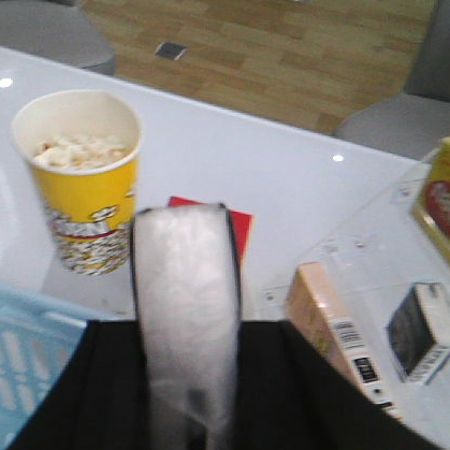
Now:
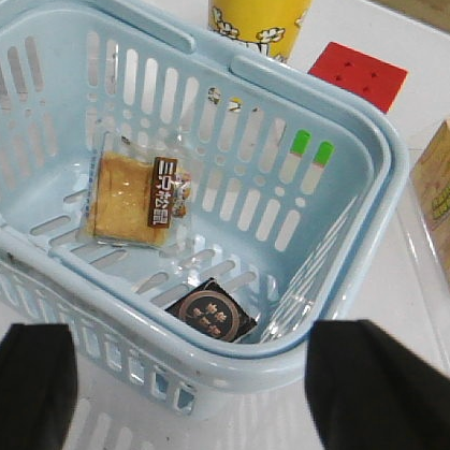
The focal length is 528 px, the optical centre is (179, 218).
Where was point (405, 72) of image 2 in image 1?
[249, 216]
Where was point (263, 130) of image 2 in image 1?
hidden
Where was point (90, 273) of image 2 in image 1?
out of view
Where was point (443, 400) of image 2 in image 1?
on the gripper
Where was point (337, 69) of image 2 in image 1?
hidden
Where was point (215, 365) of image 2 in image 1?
out of view
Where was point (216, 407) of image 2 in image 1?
out of view
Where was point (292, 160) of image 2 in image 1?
hidden
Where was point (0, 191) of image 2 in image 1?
out of view
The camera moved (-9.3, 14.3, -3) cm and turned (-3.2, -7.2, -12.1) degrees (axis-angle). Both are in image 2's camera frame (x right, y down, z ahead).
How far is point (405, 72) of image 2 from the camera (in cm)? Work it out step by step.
In image 1: (249, 216)
Lens distortion: small
Without the rotation = (249, 216) rotated by (3.2, 7.2, 12.1) degrees = (320, 208)
Shift in y = 208 - 72 = 136 px
Pixels from centre = 208 - 218 = -10 px
Depth = (focal length * move down - pixels from centre * move ahead) / shift = (528 * 14.3 - (-10) * (-3)) / 136 = (7550.4 - 30) / 136 = 7520.4 / 136 = 55.3 cm
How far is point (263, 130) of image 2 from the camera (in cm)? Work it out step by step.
In image 1: hidden, so can't triangulate
Depth by eye ≈ 40.0 cm
